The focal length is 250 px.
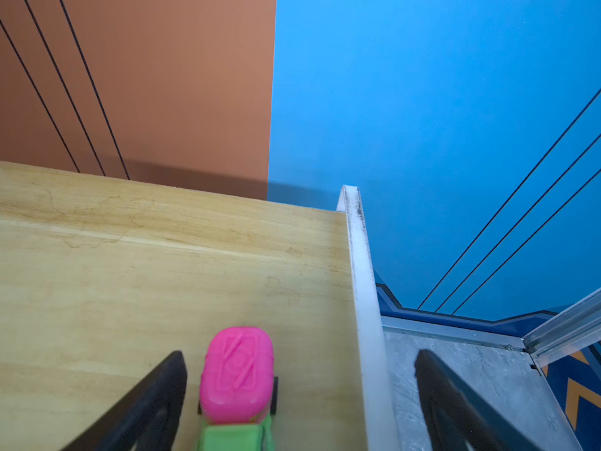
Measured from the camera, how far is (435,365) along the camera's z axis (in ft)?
0.273

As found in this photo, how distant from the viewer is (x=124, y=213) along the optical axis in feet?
0.561

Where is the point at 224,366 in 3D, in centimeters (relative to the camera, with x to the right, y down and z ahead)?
(-2.6, 4.6, 8.9)

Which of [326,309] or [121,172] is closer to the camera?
[326,309]

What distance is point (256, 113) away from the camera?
11.28 inches

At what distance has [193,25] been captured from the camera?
0.234 m

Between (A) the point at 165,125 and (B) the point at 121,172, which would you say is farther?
(B) the point at 121,172

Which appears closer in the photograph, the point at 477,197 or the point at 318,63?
the point at 318,63

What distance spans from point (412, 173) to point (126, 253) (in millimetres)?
310

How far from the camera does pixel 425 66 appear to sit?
241 mm

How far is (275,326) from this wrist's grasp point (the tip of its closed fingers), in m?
0.041

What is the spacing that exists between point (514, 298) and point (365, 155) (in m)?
0.419

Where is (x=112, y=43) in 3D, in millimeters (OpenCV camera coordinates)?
(-190, -172, 250)

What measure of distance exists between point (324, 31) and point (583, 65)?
0.795 ft

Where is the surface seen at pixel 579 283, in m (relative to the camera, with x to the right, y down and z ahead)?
(0.476, 0.093, 0.435)

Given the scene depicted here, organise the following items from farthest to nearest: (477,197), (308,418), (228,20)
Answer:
(477,197) → (228,20) → (308,418)

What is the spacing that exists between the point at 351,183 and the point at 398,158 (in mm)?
65

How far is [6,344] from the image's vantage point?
113 millimetres

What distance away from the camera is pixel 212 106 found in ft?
0.933

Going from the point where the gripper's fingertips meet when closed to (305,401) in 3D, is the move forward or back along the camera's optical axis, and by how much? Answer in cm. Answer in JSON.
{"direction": "forward", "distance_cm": 1.8}

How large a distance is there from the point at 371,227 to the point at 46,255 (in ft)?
1.161

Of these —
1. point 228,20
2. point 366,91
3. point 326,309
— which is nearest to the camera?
point 326,309

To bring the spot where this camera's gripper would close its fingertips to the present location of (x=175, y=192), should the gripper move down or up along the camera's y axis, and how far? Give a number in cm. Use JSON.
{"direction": "up", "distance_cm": 7.1}

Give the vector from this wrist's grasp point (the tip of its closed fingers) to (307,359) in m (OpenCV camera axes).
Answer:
(0.004, 0.014, 0.030)

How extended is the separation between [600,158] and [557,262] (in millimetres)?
184

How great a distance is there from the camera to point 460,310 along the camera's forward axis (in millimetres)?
516

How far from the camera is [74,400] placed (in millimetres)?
104
